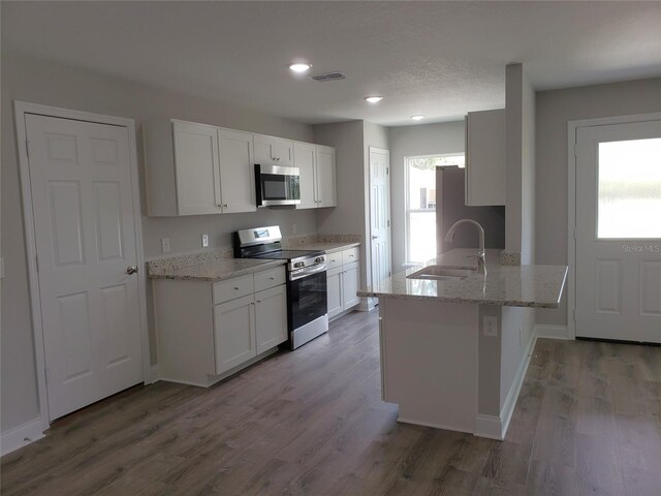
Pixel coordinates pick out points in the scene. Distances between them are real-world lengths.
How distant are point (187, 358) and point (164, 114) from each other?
2.03 meters

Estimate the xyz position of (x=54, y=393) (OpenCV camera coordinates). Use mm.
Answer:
(-1834, 963, 3230)

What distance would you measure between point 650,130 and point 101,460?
16.4 ft

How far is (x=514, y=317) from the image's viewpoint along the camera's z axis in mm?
3301

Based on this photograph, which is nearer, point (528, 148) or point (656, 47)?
point (656, 47)

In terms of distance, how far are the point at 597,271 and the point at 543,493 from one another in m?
2.94

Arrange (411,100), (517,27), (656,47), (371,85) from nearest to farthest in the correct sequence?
1. (517,27)
2. (656,47)
3. (371,85)
4. (411,100)

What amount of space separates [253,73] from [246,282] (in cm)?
166

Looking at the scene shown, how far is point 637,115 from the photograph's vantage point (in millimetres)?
4379

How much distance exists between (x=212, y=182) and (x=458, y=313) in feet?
7.83

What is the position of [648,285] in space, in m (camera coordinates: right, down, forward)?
(2.91, 0.35, 4.46)

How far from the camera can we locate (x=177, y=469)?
266cm

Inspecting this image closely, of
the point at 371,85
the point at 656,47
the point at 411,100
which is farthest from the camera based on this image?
the point at 411,100

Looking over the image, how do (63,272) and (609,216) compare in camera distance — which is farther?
(609,216)

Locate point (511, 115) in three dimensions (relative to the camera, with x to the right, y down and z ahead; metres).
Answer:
(1.40, -1.02, 3.75)

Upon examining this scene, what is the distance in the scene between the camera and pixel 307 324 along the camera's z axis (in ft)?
16.1

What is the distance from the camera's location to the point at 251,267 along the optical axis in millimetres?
4160

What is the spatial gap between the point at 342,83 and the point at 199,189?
1.47 m

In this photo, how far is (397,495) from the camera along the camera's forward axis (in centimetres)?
236

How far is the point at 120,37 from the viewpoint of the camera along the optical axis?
276 centimetres

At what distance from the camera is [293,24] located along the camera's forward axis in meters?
2.64

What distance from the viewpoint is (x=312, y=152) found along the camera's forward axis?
5.70 meters

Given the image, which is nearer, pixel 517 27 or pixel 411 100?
pixel 517 27
